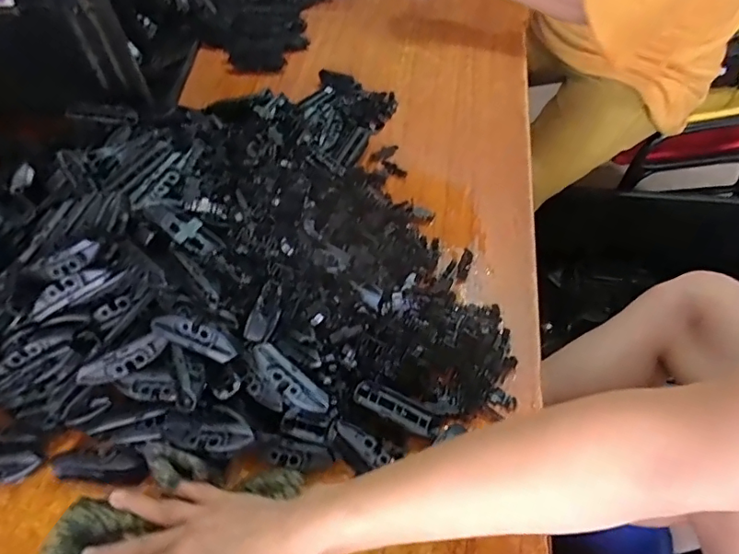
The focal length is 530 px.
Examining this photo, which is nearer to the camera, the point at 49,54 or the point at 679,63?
the point at 49,54

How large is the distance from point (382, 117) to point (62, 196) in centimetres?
36.3

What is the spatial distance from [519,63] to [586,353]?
1.331 ft

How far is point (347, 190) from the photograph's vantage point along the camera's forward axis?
53.6cm

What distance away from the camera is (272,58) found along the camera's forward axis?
766 mm

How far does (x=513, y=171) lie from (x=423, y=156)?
10.7cm

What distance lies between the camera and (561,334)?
0.928 m

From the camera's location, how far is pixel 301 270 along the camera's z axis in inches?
17.47

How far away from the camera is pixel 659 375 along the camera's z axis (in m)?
0.530

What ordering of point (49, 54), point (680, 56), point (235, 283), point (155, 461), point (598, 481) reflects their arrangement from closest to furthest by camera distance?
point (598, 481), point (155, 461), point (235, 283), point (49, 54), point (680, 56)

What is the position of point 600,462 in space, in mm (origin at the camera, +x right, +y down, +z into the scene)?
(119, 95, 264)

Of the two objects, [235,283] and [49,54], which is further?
[49,54]

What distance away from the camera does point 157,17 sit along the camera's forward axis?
771 mm

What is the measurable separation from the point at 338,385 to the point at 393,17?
61.3 cm

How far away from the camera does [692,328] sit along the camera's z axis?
50.2 centimetres

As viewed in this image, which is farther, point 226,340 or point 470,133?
point 470,133

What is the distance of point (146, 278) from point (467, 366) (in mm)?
269

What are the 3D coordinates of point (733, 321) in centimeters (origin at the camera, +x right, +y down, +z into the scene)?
(35.4, 4.4, 49.3)

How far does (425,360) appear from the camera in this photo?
17.06 inches

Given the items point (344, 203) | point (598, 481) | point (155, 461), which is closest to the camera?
point (598, 481)

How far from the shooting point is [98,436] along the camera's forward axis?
0.425 metres

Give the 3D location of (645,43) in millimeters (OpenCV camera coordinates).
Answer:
(426, -358, 793)

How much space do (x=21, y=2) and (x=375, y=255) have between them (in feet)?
1.522
